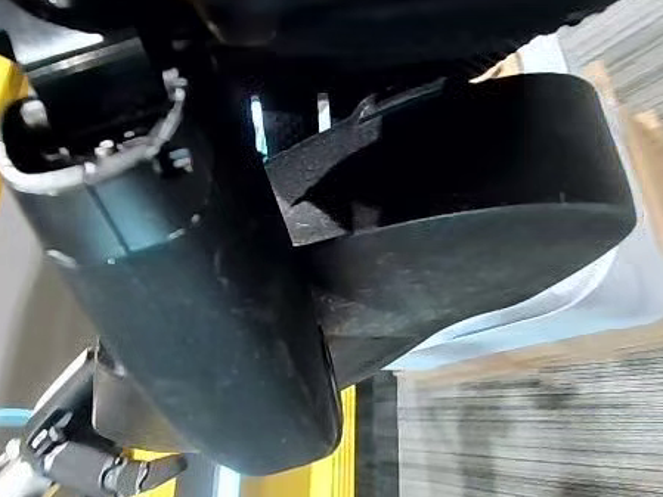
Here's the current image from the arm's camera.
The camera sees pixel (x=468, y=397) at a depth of 0.94 m.
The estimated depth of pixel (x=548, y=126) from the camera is 0.09 m.
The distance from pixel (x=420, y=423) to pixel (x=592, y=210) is 1.04 m.
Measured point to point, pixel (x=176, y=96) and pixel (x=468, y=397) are 0.99 m apart.
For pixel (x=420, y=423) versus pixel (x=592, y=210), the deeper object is pixel (x=420, y=423).
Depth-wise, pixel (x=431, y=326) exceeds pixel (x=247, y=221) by 0.05 m.
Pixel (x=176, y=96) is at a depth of 0.05 m.
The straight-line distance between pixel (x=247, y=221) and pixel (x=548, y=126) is 0.06 m.
